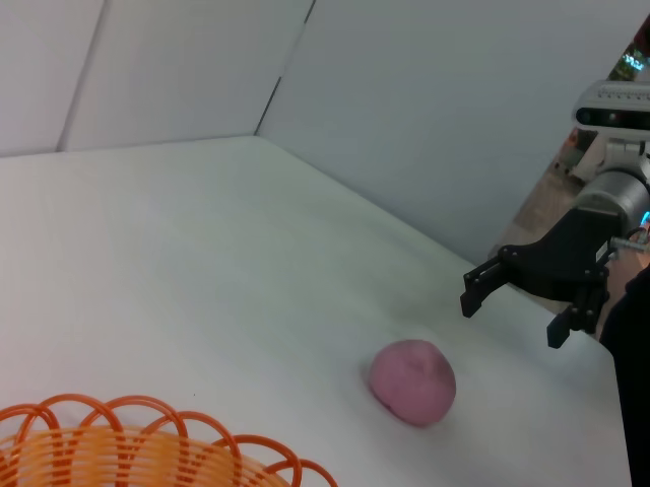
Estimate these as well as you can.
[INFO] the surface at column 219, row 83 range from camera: 743 mm
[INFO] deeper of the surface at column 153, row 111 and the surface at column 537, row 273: The surface at column 153, row 111
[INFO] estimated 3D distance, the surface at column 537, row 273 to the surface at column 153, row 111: 424 mm
